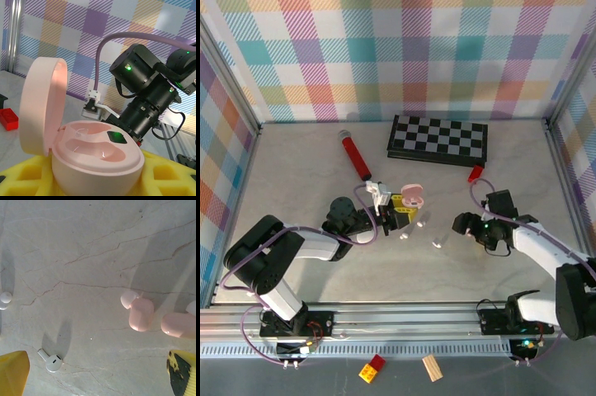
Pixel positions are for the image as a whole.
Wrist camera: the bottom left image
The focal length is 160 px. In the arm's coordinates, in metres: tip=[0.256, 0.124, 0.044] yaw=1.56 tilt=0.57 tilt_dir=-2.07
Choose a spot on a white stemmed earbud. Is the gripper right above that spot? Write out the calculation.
White stemmed earbud: at (52, 361)
Spot straight below the gripper: (120, 335)
Error right in the picture ≈ -0.068 m
Error up in the picture ≈ -0.039 m
Picture right, in the arm's axes = (cos(yaw), sin(yaw)) = (cos(1.56), sin(1.56)) = (0.011, 1.000)
Picture up, in the arm's axes = (-sin(yaw), cos(yaw)) = (-1.000, 0.011)
Move = error right × picture right + error up × picture up = -0.068 × (0.011, 1.000) + (-0.039) × (-1.000, 0.011) = (0.038, -0.068) m
Target = tip + move = (0.256, 0.124) + (0.038, -0.068) = (0.294, 0.056) m
Distance to move = √(0.038² + (-0.068)²) = 0.078 m
Lined up (within 0.02 m)? 0.078 ≥ 0.02, so no
